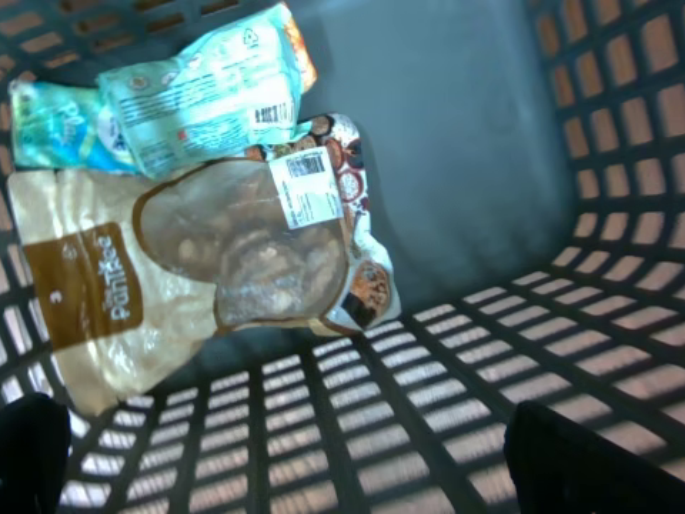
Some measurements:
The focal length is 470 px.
The estimated depth of the white label near (x=301, y=170) from the camera is 29.6 cm.
Edge to edge, the white label near (x=301, y=170) spans 3.6 cm.
